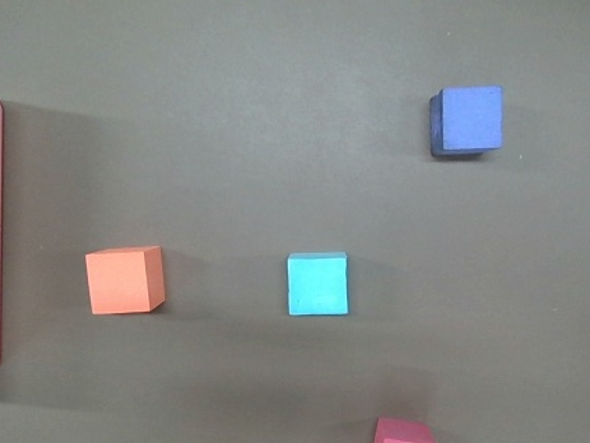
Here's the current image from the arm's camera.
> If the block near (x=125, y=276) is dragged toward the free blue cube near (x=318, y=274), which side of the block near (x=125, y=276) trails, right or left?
left
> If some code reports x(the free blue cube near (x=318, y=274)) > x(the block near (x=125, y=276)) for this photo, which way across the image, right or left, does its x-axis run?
right
